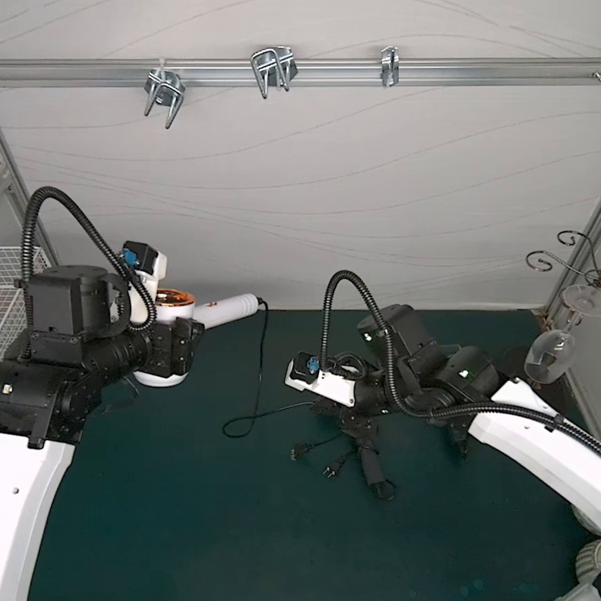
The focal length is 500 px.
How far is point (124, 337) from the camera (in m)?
0.540
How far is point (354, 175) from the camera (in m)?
1.009
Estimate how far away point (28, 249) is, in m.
0.442
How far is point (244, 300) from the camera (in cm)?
77.5
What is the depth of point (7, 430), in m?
0.409
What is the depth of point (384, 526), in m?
0.913
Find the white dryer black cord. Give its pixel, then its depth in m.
(223, 550), 0.860 m
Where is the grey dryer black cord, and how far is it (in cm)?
(331, 472), 95.5 cm
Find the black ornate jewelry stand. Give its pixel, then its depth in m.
(599, 292), 0.852 m
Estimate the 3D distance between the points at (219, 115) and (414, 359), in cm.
61.0
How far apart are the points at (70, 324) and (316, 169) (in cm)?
69.6
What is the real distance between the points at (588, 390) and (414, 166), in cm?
65.1
